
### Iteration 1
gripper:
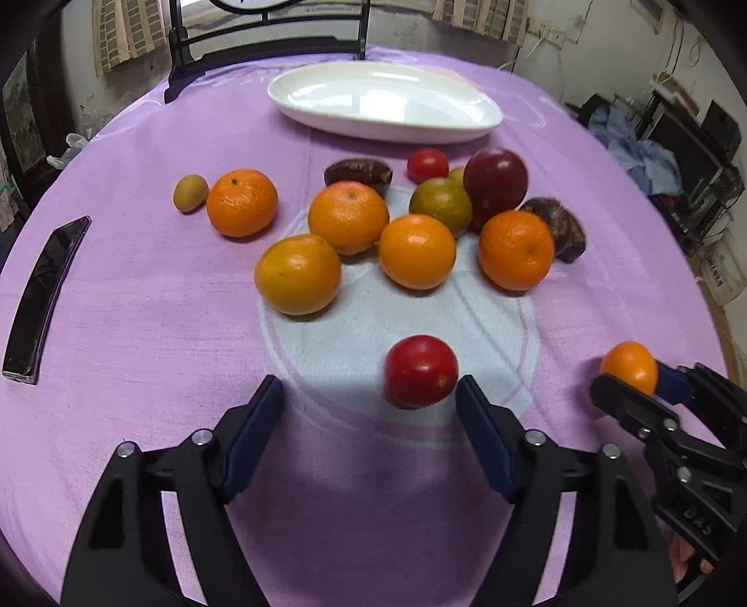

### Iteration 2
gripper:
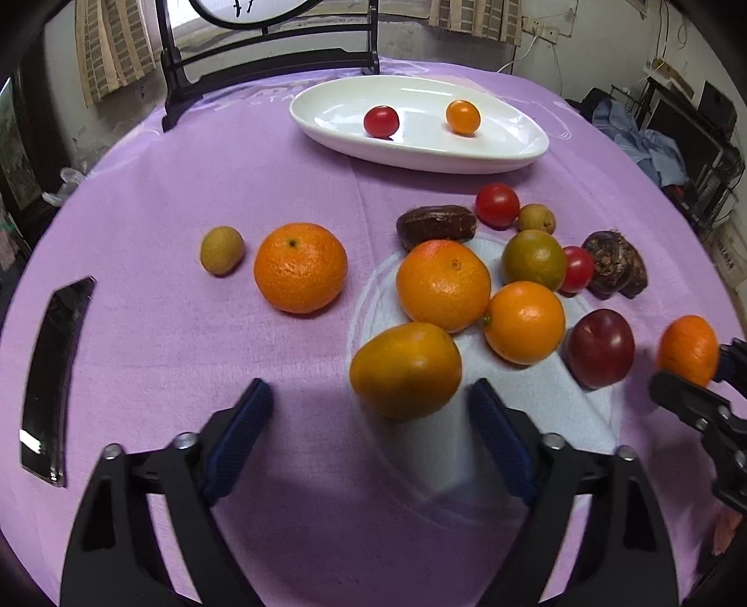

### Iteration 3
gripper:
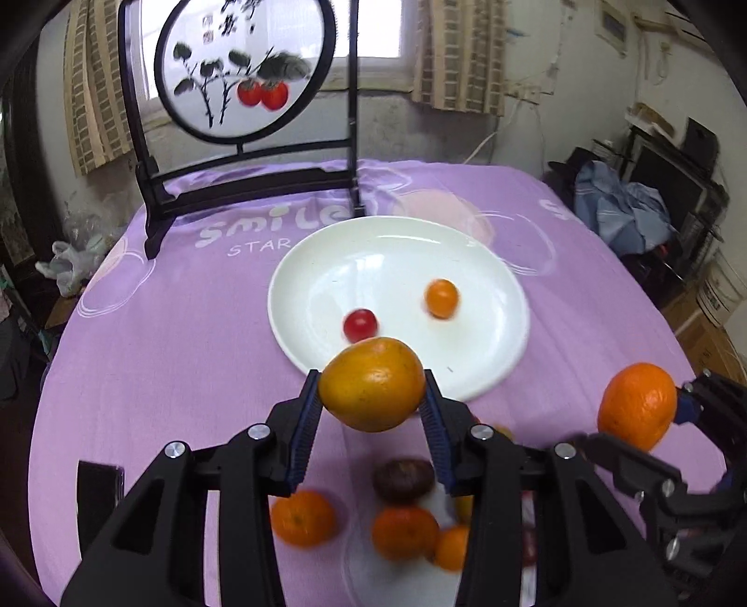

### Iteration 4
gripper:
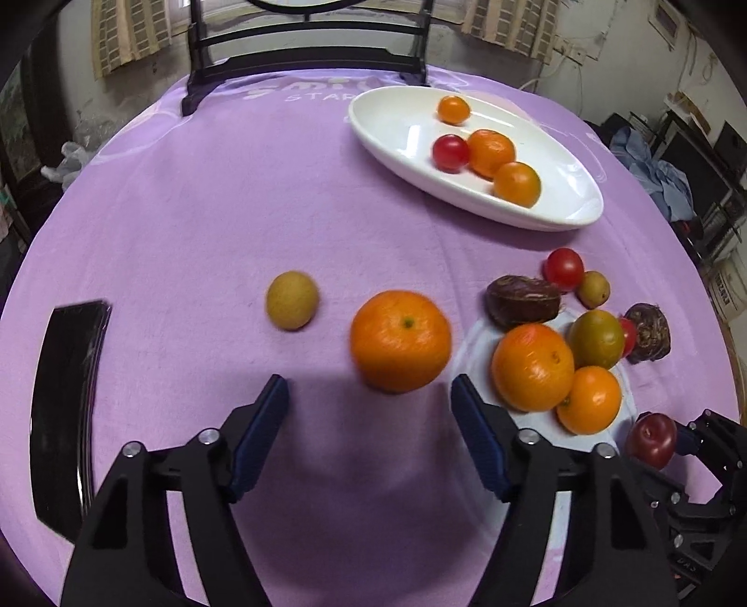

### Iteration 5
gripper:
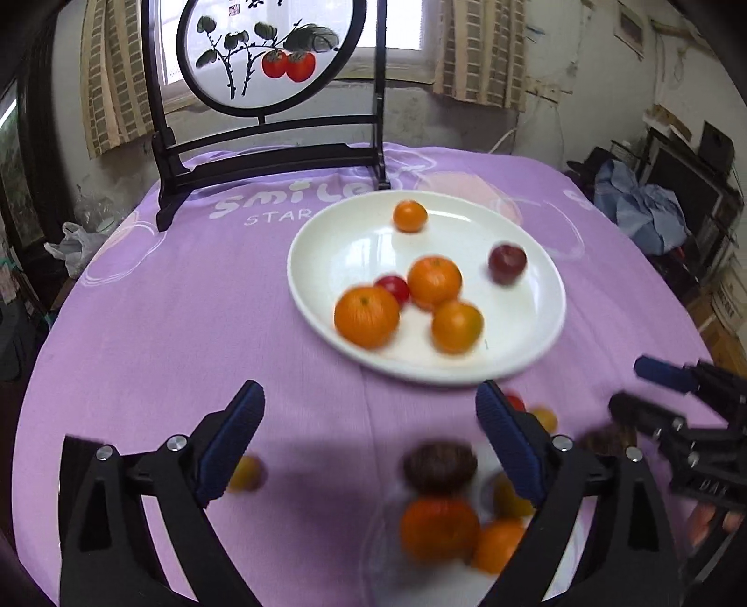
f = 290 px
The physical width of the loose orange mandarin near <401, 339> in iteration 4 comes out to 4.3 cm.
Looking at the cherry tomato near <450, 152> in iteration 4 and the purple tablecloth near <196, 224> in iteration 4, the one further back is the cherry tomato.
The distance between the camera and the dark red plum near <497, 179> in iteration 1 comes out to 13.4 cm.
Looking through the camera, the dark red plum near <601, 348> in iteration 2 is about 10.0 cm away.
